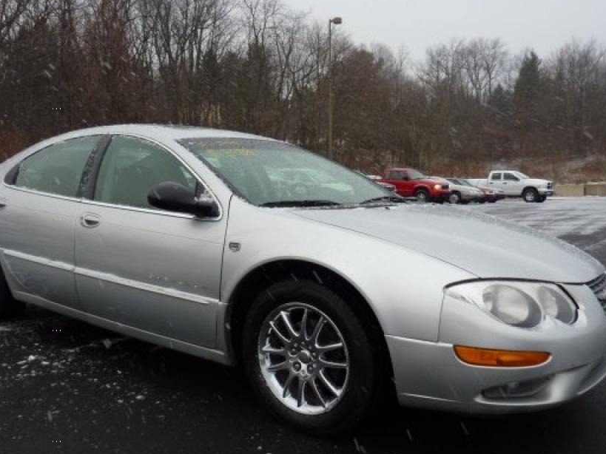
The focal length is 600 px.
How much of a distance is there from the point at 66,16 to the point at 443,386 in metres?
26.2

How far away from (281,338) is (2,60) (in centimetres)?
2878

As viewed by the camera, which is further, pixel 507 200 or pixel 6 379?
pixel 507 200

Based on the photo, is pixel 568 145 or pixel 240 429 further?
pixel 568 145

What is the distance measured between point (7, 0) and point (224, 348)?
93.5 ft

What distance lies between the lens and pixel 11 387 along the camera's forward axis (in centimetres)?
308

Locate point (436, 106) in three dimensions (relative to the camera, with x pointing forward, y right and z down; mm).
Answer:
(56221, 12404, -11142)

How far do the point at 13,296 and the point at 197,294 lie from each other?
6.29 ft

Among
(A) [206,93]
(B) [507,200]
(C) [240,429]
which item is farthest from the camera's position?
(A) [206,93]

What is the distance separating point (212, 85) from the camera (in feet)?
125

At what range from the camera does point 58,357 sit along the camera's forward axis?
3.56 metres

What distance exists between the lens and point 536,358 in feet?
7.33

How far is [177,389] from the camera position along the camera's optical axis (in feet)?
10.2

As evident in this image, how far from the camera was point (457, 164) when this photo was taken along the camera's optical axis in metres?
58.4

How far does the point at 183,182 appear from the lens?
320cm

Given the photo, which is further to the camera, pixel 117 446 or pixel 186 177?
pixel 186 177

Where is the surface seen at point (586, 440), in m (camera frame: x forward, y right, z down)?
(2.60, 1.23, 0.92)

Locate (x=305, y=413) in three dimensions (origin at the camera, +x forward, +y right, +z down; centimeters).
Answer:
(259, 1, 82)

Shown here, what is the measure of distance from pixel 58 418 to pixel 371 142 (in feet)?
144

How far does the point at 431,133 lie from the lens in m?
53.9

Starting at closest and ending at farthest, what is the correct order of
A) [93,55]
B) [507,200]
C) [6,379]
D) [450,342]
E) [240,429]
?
1. [450,342]
2. [240,429]
3. [6,379]
4. [93,55]
5. [507,200]

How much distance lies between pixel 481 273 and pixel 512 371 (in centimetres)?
38

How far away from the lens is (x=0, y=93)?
28371 mm
